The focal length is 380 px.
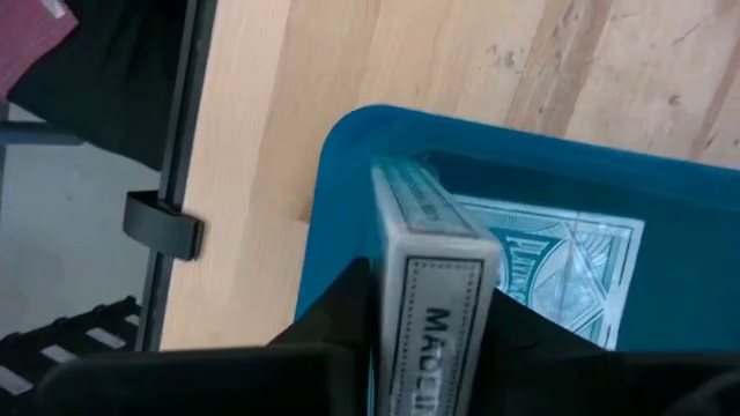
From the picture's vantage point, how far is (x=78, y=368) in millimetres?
34

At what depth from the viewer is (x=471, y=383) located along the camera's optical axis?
72 mm

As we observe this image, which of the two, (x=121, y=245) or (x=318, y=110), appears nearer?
(x=318, y=110)

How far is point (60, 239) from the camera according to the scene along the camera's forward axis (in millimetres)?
1345

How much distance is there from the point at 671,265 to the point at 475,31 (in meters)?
0.12

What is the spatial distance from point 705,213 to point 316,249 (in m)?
0.14

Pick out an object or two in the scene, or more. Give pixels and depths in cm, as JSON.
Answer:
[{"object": "card box", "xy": [434, 305], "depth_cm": 6.6}]

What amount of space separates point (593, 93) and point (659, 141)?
0.098 feet

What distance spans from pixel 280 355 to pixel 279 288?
16.9cm

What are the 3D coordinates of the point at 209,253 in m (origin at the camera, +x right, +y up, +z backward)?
(-0.089, -0.024, -0.206)

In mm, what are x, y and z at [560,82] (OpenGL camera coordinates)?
(73, 50, -144)

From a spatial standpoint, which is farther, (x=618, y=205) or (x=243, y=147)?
(x=243, y=147)

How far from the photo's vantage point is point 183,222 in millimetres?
199

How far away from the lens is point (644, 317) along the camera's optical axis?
0.492ft

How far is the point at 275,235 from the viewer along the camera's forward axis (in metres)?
0.19

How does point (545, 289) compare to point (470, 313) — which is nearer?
point (470, 313)

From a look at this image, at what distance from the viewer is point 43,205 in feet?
4.39

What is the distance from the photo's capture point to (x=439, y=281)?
6.5 centimetres
